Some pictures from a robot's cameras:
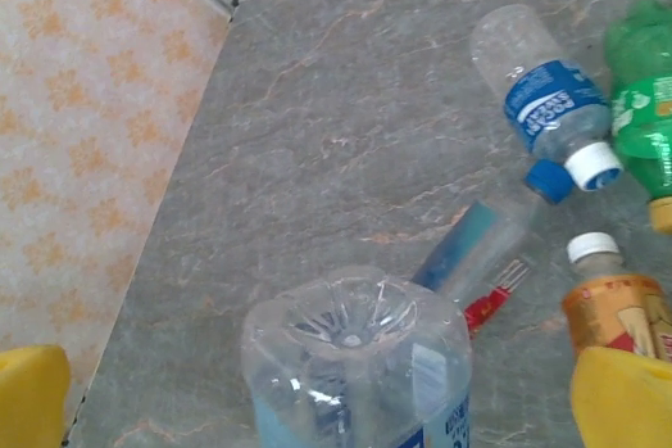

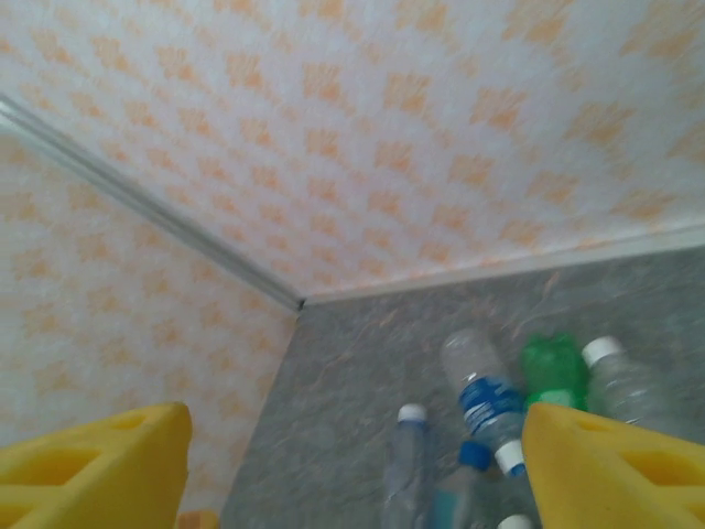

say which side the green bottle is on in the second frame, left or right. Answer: right
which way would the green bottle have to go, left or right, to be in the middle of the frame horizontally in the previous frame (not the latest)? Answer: left
